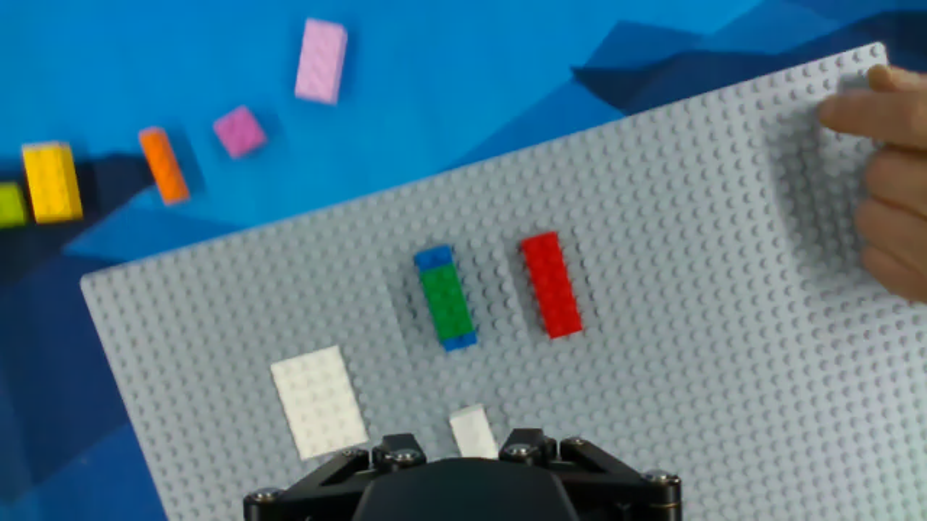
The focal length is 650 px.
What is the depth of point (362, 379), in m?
0.312
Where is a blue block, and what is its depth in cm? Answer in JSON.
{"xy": [432, 258], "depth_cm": 29.8}
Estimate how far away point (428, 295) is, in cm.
29.2
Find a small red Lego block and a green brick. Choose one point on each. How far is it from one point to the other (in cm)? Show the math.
Small red Lego block: at (542, 251), depth ≈ 29.9 cm
Green brick: at (445, 297), depth ≈ 29.2 cm
Offset across the image ≈ 4.9 cm
Depth offset = 29.9 − 29.2 = 0.7 cm
Straight-line distance = √(offset across the image² + depth offset²) = √(4.9² + 0.7²) = 4.9 cm
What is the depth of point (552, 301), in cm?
30.0
